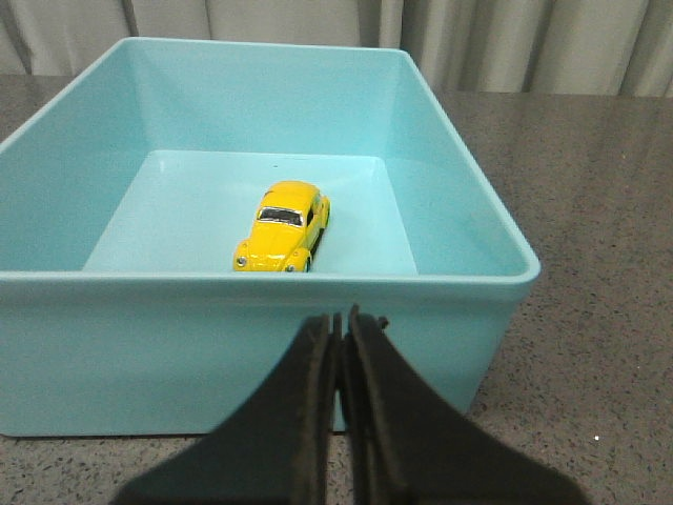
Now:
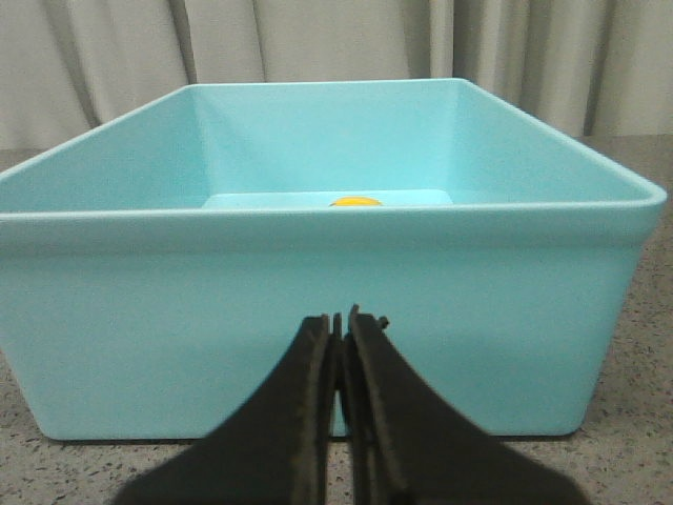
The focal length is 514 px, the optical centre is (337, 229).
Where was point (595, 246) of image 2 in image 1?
[479, 307]
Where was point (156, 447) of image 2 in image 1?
[102, 442]
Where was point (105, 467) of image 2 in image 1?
[57, 462]
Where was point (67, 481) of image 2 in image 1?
[24, 475]
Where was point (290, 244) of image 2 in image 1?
[220, 301]
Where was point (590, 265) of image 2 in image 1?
[474, 319]
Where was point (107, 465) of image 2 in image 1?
[59, 460]
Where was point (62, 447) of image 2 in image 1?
[16, 442]
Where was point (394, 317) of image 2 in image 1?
hidden
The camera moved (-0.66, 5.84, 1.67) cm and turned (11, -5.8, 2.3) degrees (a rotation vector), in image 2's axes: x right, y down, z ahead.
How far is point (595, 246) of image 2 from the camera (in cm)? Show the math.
Same point in image 1: (479, 307)
Lens distortion: small
Without the rotation = (479, 307) rotated by (-11, 5.8, -2.3) degrees = (551, 410)
Parallax in y = 410 - 246 = 164 px
Pixels from centre = 410 - 229 = 181 px
Depth = (focal length * move down - pixels from centre * move ahead) / parallax = (514 * 5.84 - 181 * 1.67) / 164 = (3001.76 - 302.27) / 164 = 2699.49 / 164 = 16.5 cm
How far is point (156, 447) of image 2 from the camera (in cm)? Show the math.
Same point in image 1: (102, 442)
Lens distortion: small
Without the rotation = (102, 442) rotated by (-11, 5.8, -2.3) degrees = (152, 566)
Parallax in y = 566 - 447 = 119 px
Pixels from centre = 566 - 229 = 337 px
Depth = (focal length * move down - pixels from centre * move ahead) / parallax = (514 * 5.84 - 337 * 1.67) / 119 = (3001.76 - 562.79) / 119 = 2438.97 / 119 = 20.5 cm
